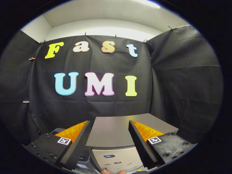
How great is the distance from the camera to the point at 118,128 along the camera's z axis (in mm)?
318

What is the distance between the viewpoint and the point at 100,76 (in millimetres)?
924

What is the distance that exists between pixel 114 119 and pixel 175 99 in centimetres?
68.0

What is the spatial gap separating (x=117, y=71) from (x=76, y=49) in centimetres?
67.7

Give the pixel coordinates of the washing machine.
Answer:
(114, 158)

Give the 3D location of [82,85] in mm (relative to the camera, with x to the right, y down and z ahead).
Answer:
(-389, -20, 852)

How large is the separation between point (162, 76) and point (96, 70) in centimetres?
80.6

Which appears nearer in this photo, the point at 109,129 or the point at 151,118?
the point at 109,129

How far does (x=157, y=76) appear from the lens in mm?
923

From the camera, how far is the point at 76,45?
34.83 inches

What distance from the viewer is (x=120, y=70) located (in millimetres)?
995

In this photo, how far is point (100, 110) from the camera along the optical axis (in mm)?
874

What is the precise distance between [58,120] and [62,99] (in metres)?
0.331

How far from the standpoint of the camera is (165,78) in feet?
2.599

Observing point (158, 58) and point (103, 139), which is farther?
point (158, 58)

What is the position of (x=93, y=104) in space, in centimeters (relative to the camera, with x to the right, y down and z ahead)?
(-26.0, 23.3, 86.0)

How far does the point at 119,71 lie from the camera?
0.990 metres

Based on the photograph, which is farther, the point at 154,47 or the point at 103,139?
the point at 154,47
